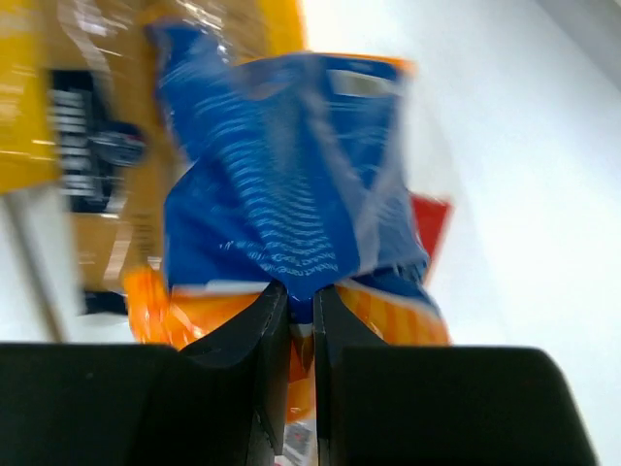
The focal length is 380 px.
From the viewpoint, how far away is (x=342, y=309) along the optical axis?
3.99 inches

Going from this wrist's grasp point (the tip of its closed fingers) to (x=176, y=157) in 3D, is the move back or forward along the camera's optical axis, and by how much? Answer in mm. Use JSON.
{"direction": "forward", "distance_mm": 163}

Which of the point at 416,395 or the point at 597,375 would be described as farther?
the point at 597,375

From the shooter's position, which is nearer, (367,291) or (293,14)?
(367,291)

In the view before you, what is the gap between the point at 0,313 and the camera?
0.344 metres

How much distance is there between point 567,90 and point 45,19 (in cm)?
40.2

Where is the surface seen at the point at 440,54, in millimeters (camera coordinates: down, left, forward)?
(-147, -101, 317)

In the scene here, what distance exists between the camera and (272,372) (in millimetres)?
68

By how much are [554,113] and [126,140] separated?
1.119ft

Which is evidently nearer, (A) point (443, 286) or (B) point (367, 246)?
(B) point (367, 246)

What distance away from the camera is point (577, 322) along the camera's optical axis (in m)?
0.320

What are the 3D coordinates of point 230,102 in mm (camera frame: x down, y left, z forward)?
(-54, 38, 161)

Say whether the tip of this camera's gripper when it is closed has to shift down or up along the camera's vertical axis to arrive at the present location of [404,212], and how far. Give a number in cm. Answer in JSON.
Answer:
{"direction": "up", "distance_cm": 2.7}

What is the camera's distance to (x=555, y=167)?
0.315 meters

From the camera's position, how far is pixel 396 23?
31.8 cm

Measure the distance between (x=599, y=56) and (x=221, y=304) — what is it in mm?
361

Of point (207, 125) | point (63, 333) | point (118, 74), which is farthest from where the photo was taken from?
point (63, 333)

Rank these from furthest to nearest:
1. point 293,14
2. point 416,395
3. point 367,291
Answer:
point 293,14 > point 367,291 > point 416,395

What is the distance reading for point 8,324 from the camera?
0.344 metres

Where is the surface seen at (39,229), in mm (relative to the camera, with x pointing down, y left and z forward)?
(-1, 253, 341)

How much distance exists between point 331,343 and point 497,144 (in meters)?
0.297

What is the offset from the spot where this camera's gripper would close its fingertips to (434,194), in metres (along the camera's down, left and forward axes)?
(-0.049, -0.103, 0.172)

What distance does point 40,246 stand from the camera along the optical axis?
34.1cm

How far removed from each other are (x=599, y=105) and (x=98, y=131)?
15.60 inches

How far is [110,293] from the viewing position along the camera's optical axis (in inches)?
12.11

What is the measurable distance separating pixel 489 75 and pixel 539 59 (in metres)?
0.042

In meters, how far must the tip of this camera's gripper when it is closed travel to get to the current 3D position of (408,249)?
0.048
